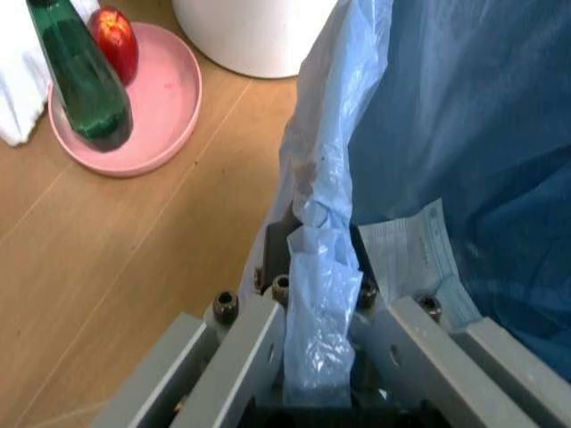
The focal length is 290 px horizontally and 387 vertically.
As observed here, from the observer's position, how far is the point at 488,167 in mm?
207

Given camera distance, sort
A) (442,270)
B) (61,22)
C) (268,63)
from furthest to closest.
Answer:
(268,63) > (61,22) > (442,270)

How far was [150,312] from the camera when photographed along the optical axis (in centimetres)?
35.5

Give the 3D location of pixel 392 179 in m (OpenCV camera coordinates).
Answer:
(0.087, -0.021, 0.229)

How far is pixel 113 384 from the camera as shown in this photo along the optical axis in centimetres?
32.6

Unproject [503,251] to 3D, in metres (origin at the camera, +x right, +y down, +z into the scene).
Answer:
(0.172, 0.021, 0.223)

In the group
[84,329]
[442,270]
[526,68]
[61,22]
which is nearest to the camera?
[526,68]

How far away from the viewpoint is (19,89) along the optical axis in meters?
0.367

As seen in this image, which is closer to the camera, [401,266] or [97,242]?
[401,266]

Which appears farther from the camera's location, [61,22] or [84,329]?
[84,329]

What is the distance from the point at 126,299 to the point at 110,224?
82 mm

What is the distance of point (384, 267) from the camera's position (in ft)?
0.788

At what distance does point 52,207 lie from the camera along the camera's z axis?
377mm

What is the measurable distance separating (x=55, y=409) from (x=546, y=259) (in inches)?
18.49

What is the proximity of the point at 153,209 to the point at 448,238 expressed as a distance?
0.357 metres

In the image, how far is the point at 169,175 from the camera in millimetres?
415

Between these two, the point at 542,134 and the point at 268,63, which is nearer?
the point at 542,134

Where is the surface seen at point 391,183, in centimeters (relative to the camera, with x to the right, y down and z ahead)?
(8.7, -2.0, 23.1)

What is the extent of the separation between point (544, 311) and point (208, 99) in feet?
1.477

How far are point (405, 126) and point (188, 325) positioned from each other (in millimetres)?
179

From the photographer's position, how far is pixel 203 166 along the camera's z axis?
0.428 m

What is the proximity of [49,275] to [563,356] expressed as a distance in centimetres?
50.6

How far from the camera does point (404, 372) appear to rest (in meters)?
0.076
